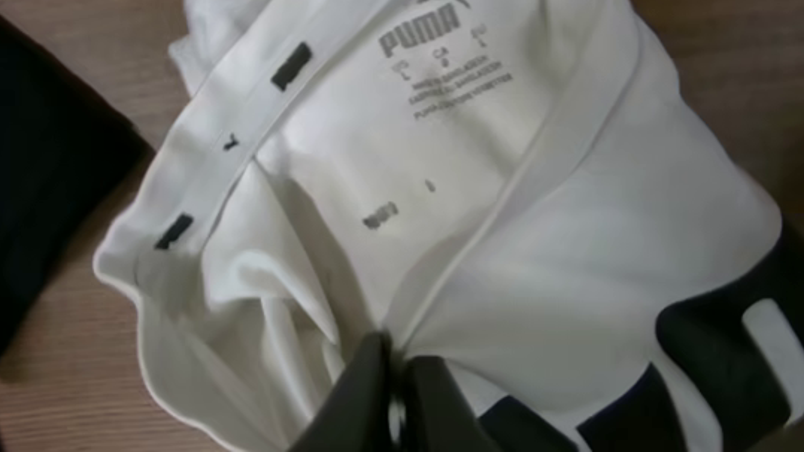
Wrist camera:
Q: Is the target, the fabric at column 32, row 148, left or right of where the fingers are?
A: Left, I think.
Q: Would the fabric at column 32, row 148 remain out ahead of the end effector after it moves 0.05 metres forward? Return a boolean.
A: True
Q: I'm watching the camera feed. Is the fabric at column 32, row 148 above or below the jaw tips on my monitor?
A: In the photo, the fabric at column 32, row 148 is above the jaw tips.
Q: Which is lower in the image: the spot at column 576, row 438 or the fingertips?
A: In the image, the spot at column 576, row 438 appears lower than the fingertips.
